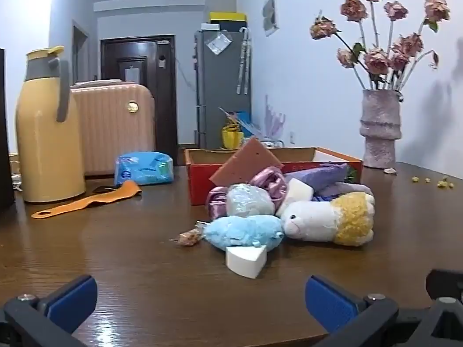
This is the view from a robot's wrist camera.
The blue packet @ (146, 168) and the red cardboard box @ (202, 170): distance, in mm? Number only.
209
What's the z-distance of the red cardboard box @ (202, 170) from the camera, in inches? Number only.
21.8
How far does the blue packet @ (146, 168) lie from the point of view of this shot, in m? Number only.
0.719
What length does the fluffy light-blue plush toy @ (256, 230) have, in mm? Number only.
92
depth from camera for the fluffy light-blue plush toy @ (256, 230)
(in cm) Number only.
34.4
